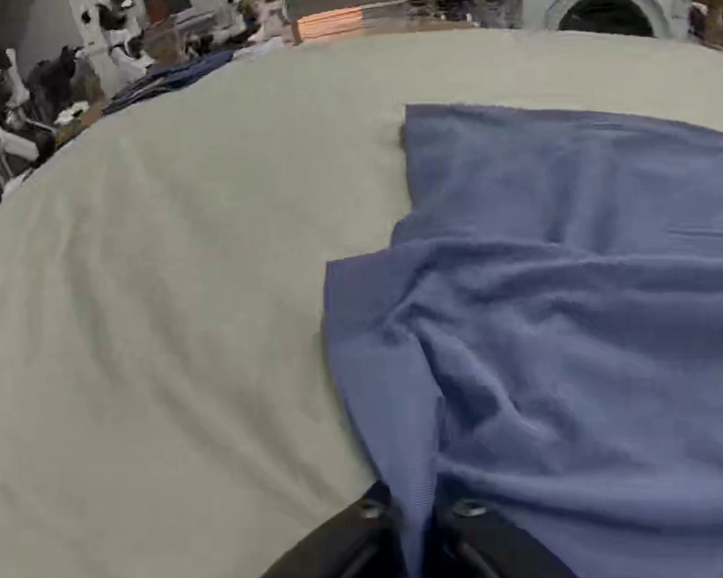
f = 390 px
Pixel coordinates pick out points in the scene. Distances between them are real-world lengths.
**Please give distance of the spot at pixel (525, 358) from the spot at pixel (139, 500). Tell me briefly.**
~6.8 inches

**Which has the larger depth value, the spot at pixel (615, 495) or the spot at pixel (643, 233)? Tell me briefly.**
That's the spot at pixel (643, 233).

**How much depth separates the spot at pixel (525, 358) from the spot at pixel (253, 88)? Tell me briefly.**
Estimated 14.6 inches.

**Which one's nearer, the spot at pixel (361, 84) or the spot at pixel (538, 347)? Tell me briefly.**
The spot at pixel (538, 347) is in front.

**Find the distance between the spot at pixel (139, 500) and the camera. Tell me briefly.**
About 5.0 inches from the camera.

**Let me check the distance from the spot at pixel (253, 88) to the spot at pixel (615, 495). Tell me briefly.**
Roughly 24.3 inches in a straight line.

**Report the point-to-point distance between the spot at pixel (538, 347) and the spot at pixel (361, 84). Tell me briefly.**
I get 15.4 inches.

